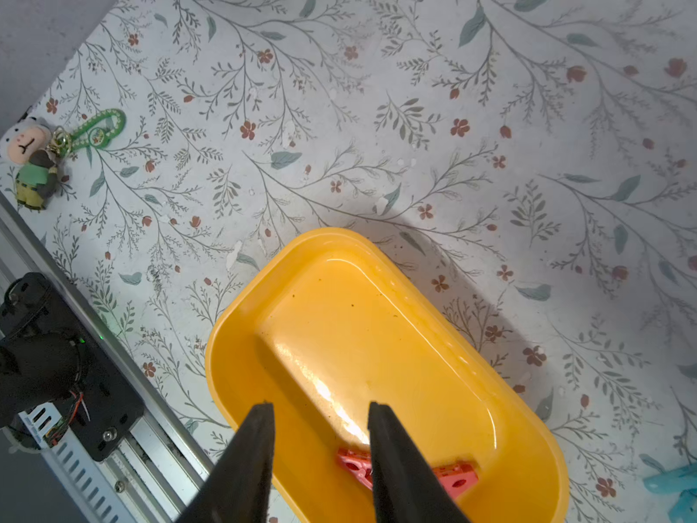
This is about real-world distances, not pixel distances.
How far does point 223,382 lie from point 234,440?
0.568 feet

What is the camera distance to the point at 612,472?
263 mm

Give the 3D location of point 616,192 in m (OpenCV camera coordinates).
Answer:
(0.230, -0.056, 0.277)

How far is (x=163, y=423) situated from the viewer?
0.917 feet

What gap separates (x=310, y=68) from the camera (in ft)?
0.988

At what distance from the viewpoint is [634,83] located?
0.928 feet

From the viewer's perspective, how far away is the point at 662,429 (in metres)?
0.263

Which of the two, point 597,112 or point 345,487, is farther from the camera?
point 597,112

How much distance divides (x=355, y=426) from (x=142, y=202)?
0.308 meters

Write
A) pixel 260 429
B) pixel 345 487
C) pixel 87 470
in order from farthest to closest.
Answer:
1. pixel 87 470
2. pixel 345 487
3. pixel 260 429

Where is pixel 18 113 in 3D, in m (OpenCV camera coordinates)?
(-0.450, -0.188, 0.349)

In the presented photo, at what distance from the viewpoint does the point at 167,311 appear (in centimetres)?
28.9

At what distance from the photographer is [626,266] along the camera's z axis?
10.74 inches

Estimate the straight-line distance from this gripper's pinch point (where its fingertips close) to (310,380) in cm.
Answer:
18.9

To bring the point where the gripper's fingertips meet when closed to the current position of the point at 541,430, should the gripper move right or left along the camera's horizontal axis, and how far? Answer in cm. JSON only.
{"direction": "right", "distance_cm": 13.3}

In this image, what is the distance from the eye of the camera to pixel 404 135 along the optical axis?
0.291m

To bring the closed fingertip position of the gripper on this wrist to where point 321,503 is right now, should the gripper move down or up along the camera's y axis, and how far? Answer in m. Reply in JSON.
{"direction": "down", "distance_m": 0.125}

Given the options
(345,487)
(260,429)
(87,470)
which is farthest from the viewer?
(87,470)

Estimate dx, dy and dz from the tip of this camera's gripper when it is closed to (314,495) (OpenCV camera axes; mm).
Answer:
(-19, 120, 132)

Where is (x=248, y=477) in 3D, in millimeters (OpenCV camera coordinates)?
(-25, 50, 71)

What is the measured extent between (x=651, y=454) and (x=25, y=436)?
59.2 cm

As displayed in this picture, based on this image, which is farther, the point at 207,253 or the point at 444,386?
the point at 207,253

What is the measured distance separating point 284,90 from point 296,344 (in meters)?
0.245

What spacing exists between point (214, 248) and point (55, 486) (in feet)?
0.951

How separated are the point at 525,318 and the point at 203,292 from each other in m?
0.304

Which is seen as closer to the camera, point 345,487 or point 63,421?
point 345,487

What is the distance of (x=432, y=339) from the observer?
27.2 cm
